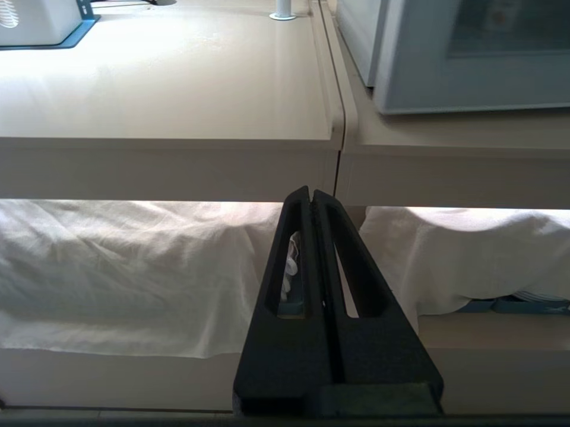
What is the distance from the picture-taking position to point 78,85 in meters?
0.560

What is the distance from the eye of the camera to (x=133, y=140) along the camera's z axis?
0.456 m

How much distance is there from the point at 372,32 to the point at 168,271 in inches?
22.02

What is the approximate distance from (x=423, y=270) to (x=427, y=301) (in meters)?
0.082

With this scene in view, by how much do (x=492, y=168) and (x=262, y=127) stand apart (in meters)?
0.286

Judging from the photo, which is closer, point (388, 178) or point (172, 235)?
point (388, 178)

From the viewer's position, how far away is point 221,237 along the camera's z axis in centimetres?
74.7

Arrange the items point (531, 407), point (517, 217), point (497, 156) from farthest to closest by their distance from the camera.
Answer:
point (531, 407)
point (517, 217)
point (497, 156)

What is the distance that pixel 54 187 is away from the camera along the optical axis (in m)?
0.502

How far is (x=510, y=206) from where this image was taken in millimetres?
523

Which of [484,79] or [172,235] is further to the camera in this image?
[172,235]

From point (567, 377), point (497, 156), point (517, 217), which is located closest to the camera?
point (497, 156)

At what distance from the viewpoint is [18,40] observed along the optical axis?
0.662 meters

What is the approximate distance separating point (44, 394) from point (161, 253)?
587 millimetres

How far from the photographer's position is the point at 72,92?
54.3 cm

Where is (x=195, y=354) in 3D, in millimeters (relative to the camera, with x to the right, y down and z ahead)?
(-187, 291, 793)

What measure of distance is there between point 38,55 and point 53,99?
0.191m

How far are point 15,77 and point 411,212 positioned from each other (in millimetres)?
706

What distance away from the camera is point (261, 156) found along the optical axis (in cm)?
47.4

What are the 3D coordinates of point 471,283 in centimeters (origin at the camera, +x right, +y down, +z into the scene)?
(37.8, 14.3, 79.1)

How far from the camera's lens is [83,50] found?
669 mm

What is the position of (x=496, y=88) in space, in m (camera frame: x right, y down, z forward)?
(0.266, -0.158, 0.495)
